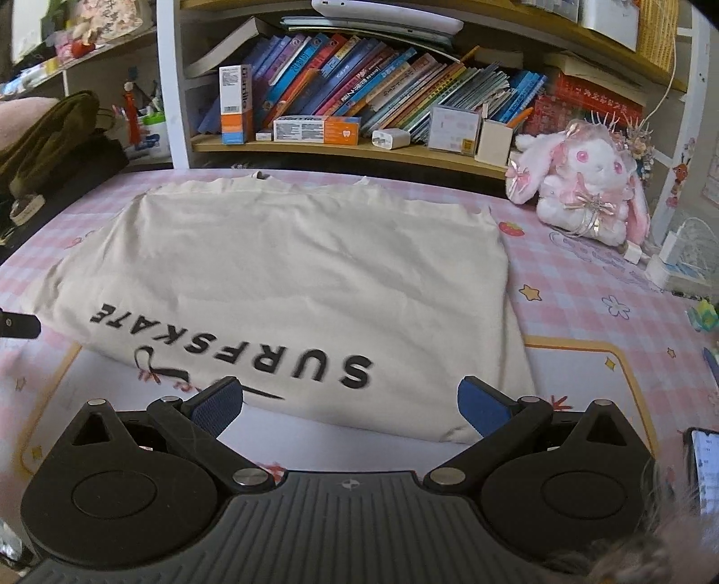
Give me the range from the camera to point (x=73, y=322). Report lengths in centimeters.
24.7 centimeters.
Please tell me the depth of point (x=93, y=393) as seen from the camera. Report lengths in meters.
0.194 meters.
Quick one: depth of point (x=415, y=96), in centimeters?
49.5 centimeters.
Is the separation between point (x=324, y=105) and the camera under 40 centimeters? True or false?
False.
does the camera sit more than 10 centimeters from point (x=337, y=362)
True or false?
True.
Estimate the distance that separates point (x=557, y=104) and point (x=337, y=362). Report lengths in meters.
0.575 meters.
